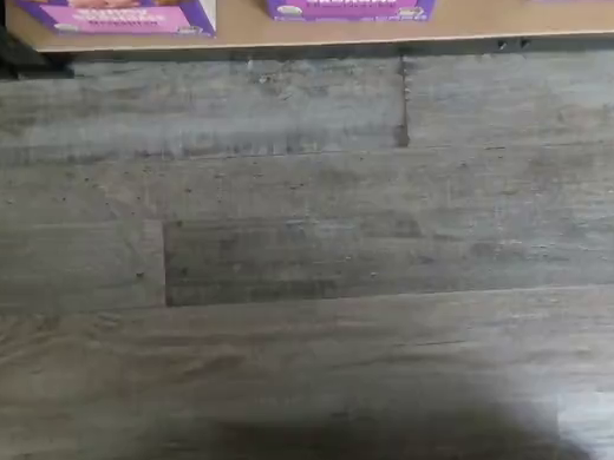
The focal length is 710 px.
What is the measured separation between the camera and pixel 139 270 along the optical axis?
2.276ft

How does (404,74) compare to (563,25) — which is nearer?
(563,25)

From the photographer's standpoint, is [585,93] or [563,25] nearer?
[563,25]

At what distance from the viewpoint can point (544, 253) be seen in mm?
675

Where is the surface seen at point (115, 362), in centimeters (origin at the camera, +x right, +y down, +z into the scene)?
(-18.4, 12.8, 69.0)

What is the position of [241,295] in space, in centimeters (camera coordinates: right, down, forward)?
(-6.3, 6.3, 68.7)

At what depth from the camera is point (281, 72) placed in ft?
2.299

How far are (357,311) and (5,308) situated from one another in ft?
1.111

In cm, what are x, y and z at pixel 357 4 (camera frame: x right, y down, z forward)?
(4.1, -18.3, 58.2)

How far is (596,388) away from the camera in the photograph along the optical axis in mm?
665

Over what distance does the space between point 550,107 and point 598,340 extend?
227 millimetres

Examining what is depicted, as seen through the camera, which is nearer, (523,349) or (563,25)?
(563,25)

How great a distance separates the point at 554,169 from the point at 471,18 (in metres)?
0.167

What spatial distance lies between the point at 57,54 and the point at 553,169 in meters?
0.478

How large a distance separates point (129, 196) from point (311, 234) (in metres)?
0.180

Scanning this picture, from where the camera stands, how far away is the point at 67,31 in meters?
0.617

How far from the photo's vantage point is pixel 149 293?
692 millimetres

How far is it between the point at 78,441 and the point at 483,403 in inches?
15.25

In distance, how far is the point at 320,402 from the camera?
67.6 cm

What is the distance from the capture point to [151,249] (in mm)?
694

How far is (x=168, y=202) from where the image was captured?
696 millimetres
